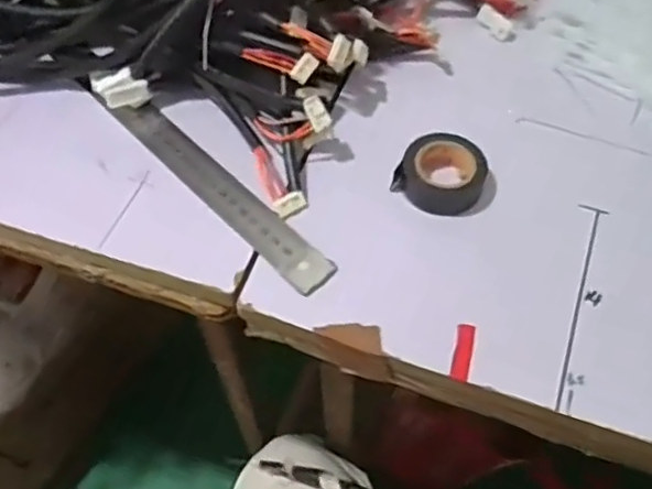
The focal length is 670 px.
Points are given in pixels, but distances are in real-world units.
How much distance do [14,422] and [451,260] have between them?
78.6cm

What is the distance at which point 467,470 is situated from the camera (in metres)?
0.90

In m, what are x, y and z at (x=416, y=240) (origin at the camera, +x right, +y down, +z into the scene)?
(0.065, -0.002, 0.477)

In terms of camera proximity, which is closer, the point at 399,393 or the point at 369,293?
the point at 369,293

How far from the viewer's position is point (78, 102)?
45.8 cm

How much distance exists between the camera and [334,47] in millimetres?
417

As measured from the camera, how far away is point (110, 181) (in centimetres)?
41.9

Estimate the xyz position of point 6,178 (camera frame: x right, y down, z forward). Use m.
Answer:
(-0.204, -0.041, 0.434)

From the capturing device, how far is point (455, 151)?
1.407ft

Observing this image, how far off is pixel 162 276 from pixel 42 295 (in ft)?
2.03

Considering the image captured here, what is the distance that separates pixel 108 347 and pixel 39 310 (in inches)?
5.34

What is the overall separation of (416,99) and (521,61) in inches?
3.29

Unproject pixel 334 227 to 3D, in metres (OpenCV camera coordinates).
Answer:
(0.006, -0.012, 0.478)

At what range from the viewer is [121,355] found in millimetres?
1053

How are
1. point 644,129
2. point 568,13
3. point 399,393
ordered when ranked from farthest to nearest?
point 399,393 > point 568,13 > point 644,129

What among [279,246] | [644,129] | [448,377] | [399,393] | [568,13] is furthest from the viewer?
[399,393]

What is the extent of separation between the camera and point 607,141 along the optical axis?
444 millimetres

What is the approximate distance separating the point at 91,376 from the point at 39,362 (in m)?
0.12

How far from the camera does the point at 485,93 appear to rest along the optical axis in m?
0.47

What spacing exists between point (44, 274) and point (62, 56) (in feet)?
1.83

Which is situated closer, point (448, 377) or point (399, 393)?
point (448, 377)

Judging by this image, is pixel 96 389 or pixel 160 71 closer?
pixel 160 71

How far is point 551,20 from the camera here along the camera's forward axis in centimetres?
49.5
